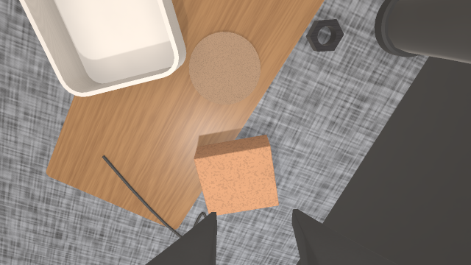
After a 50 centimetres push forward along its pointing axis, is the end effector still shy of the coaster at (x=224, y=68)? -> no
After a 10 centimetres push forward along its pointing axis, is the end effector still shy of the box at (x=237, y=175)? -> yes
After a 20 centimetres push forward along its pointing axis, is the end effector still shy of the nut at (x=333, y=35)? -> yes
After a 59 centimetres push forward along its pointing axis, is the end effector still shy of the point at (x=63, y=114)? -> no
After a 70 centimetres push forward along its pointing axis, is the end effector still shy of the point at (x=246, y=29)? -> no
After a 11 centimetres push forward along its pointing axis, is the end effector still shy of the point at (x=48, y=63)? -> yes
